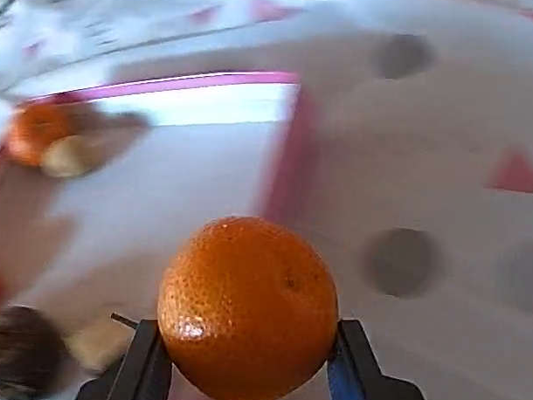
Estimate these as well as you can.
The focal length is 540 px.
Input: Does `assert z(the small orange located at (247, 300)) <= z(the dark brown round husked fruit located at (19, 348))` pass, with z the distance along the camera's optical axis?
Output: yes
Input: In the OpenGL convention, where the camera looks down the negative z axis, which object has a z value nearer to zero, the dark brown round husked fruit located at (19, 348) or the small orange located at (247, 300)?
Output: the small orange
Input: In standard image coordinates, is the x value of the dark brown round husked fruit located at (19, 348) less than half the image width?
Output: yes
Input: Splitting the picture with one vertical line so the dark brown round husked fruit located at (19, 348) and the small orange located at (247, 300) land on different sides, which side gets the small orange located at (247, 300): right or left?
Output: right
